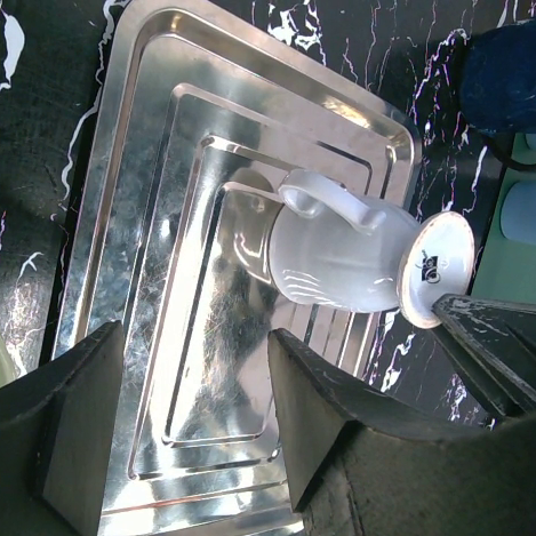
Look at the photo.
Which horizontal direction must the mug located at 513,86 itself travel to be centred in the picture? left
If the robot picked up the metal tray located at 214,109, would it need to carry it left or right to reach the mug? right
